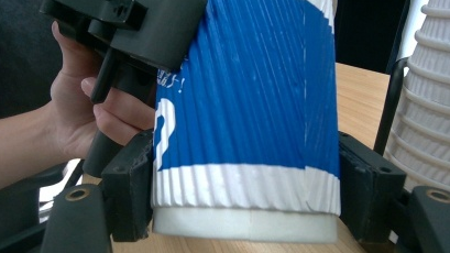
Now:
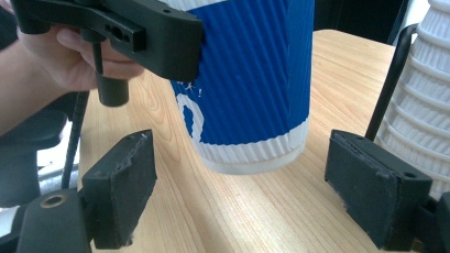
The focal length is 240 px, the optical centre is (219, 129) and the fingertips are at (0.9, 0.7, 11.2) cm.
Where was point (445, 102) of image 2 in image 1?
[444, 134]
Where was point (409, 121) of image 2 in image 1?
[412, 153]
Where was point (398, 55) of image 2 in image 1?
[392, 89]
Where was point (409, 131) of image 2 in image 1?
[413, 162]
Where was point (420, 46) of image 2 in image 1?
[413, 79]
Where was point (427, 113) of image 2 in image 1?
[429, 145]
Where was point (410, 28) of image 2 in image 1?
[402, 61]
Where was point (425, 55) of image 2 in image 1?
[418, 87]
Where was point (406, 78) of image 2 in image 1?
[403, 110]
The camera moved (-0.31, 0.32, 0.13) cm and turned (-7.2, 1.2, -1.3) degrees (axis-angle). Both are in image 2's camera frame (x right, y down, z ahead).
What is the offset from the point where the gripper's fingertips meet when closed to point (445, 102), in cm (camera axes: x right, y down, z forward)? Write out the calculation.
Same point in image 1: (444, 134)
Lens distortion: small
Corrected for the turn = (444, 134) rotated by (7.2, -1.2, 1.3) degrees = (436, 109)
Disparity in x = 436 − 445 = -9 px, too small to triangulate
Depth ≈ 12.5 cm
Right of the camera = (x − centre x) × depth / focal length = (445 − 219) × 12.5 / 240 = 11.8 cm
Down from the camera = (y − centre y) × depth / focal length = (102 − 129) × 12.5 / 240 = -1.4 cm
Offset = (right, down, depth) − fingertips = (11.8, -1.4, 12.5) − (0.9, 0.7, 11.2) = (10.9, -2.1, 1.3) cm
Between the fingers? no
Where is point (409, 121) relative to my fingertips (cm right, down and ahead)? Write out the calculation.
Same point in image 1: (412, 153)
Lens distortion: small
Corrected for the turn = (412, 153) rotated by (7.2, -1.2, 1.3) degrees = (403, 127)
Disparity in x = 403 − 409 = -6 px, too small to triangulate
Depth ≈ 14.3 cm
Right of the camera ≈ 11.5 cm
Down from the camera ≈ -0.5 cm
Offset = (right, down, depth) − fingertips = (11.5, -0.5, 14.3) − (0.9, 0.7, 11.2) = (10.6, -1.2, 3.1) cm
Between the fingers? no
